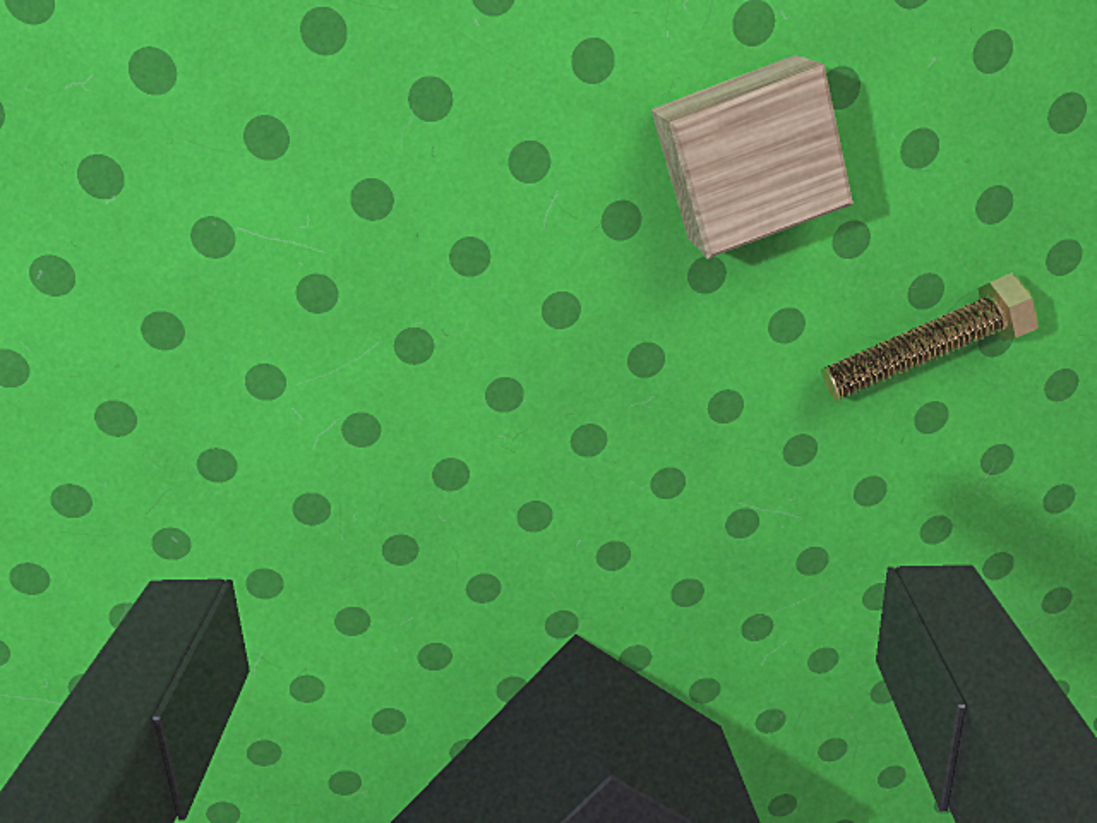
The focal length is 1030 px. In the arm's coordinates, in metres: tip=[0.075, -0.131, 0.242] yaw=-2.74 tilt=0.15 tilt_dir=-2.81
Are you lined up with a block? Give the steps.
Block: pixel (755, 155)
Spot straight below the gripper: (457, 187)
Gap right in the image ≈ 0.079 m
Gap up in the image ≈ 0.009 m
Image right, in the arm's axes = (cos(yaw), sin(yaw)) = (cos(-2.74), sin(-2.74)) = (-0.920, -0.391)
Image up, in the arm's axes = (-sin(yaw), cos(yaw)) = (0.391, -0.920)
Move = gap right × image right + gap up × image up = 0.079 × (-0.920, -0.391) + 0.009 × (0.391, -0.920) = (-0.069, -0.039) m
Goal = tip + move = (0.075, -0.131) + (-0.069, -0.039) = (0.006, -0.170) m
Distance to move = √((-0.069)² + (-0.039)²) = 0.079 m
Lined up (within 0.02 m)? 0.079 ≥ 0.02, so no
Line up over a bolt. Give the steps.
Bolt: pixel (938, 336)
Spot straight below the gripper: (457, 187)
Gap right in the image ≈ 0.144 m
Gap up in the image ≈ -0.052 m
Image right, in the arm's axes = (cos(yaw), sin(yaw)) = (cos(-2.74), sin(-2.74)) = (-0.920, -0.391)
Image up, in the arm's axes = (-sin(yaw), cos(yaw)) = (0.391, -0.920)
Move = gap right × image right + gap up × image up = 0.144 × (-0.920, -0.391) + (-0.052) × (0.391, -0.920) = (-0.153, -0.008) m
Goal = tip + move = (0.075, -0.131) + (-0.153, -0.008) = (-0.078, -0.139) m
Distance to move = √((-0.153)² + (-0.008)²) = 0.153 m
Already lined up (within 0.02 m)? 0.153 ≥ 0.02, so no
